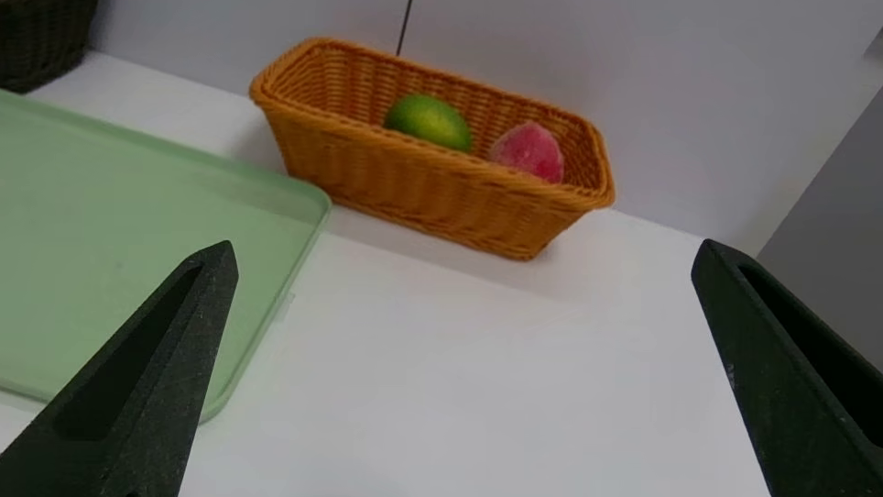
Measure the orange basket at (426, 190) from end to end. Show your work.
True size ~ 27.4 cm
Endpoints: (250, 94), (607, 207)
Size in pixels = sqrt((607 - 250)**2 + (207 - 94)**2) = 374 px
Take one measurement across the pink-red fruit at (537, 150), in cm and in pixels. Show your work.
True size ~ 5.9 cm
Endpoints: (501, 137), (565, 161)
Size in pixels = sqrt((565 - 501)**2 + (161 - 137)**2) = 68 px
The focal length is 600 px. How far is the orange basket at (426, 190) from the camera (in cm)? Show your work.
Depth = focal length * true size / size in pixels = 600 * 27.4 / 374 = 44.0 cm
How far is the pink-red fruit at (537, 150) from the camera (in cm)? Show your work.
Depth = focal length * true size / size in pixels = 600 * 5.9 / 68 = 52.1 cm
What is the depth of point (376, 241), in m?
0.478
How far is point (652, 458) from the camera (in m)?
0.366
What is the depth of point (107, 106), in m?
0.545
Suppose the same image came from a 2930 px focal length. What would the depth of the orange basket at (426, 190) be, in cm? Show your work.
Depth = focal length * true size / size in pixels = 2930 * 27.4 / 374 = 214.7 cm
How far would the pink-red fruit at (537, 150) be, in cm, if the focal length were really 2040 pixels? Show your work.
Depth = focal length * true size / size in pixels = 2040 * 5.9 / 68 = 177.0 cm
